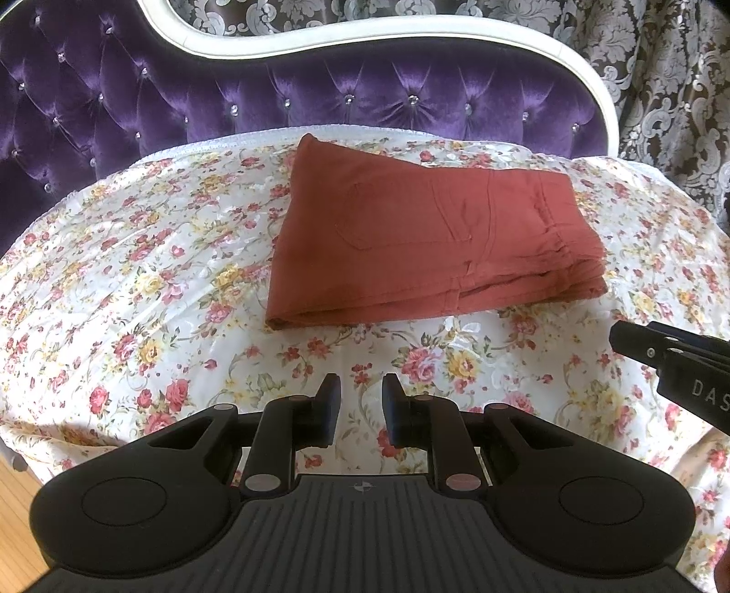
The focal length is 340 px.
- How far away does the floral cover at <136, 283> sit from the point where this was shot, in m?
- 0.270 meters
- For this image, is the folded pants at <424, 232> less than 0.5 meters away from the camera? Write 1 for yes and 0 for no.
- 1
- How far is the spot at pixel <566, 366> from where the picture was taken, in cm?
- 22.2 centimeters
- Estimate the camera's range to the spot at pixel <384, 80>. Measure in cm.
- 41.2 centimeters
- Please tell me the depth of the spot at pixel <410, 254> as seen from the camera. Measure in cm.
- 28.6 centimeters
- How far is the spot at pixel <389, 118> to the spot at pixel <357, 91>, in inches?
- 2.5 inches
